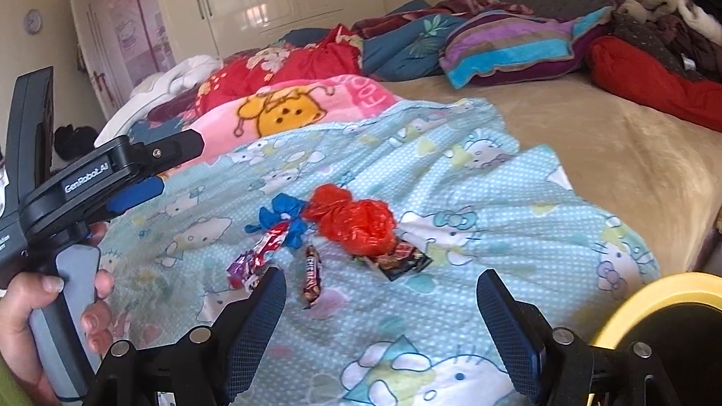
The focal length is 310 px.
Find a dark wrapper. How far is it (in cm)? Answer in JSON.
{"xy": [404, 259], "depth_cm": 26.5}
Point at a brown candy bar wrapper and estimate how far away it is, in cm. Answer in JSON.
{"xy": [312, 274], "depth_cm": 27.2}
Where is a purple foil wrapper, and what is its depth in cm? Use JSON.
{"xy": [242, 265], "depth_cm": 30.0}
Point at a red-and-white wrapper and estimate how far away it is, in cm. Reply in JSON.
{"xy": [272, 242], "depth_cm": 31.8}
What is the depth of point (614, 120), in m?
0.46
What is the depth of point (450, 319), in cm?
22.9
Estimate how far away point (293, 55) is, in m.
0.85
